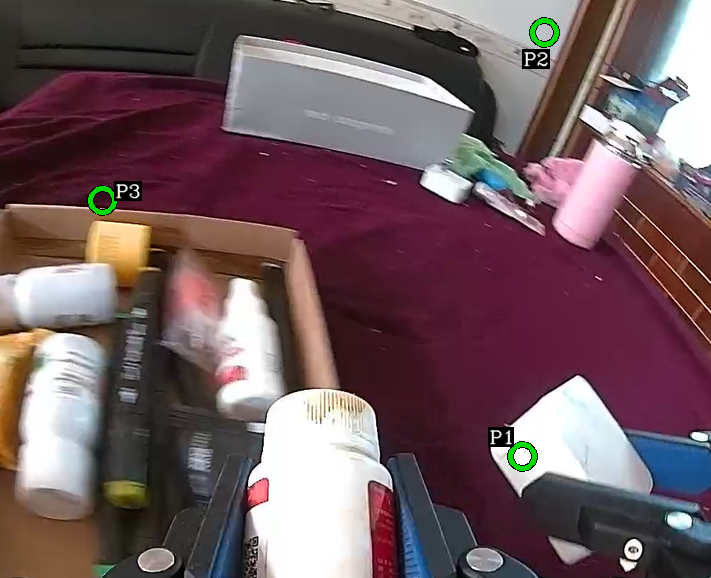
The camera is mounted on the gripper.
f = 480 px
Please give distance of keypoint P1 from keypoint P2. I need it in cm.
203.8 cm.
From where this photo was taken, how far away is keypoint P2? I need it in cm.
166.7 cm.
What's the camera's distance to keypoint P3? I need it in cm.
33.4 cm.
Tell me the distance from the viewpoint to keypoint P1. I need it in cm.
13.3 cm.
